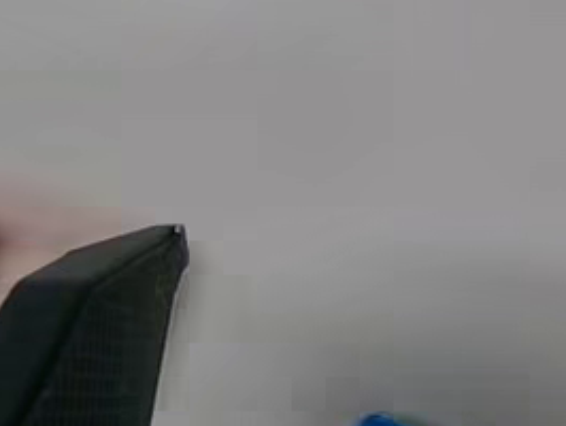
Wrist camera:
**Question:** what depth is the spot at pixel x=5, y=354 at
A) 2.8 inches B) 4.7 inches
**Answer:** A

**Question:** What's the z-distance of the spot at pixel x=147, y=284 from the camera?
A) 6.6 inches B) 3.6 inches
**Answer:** B

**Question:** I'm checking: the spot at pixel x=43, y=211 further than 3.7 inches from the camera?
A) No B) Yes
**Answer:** B

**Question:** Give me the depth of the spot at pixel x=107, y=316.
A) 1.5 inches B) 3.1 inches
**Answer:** B

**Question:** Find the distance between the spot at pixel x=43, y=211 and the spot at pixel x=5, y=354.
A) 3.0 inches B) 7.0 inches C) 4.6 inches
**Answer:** C

